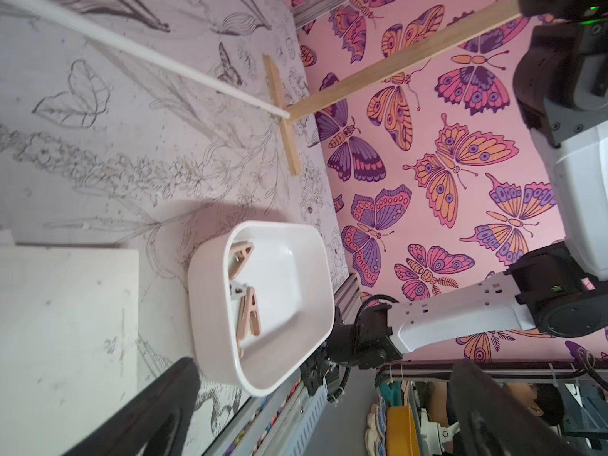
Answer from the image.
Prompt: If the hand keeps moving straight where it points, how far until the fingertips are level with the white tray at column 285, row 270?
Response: Only counting the approach direction, the white tray at column 285, row 270 is forward of the fingertip plane by 295 millimeters.

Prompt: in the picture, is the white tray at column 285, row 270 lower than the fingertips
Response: No.

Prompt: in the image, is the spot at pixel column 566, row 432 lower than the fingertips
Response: Yes.

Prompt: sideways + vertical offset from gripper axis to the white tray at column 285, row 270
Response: Aligning the claw with the white tray at column 285, row 270 in the gripper's frame takes 69 millimeters to the left and 170 millimeters down.

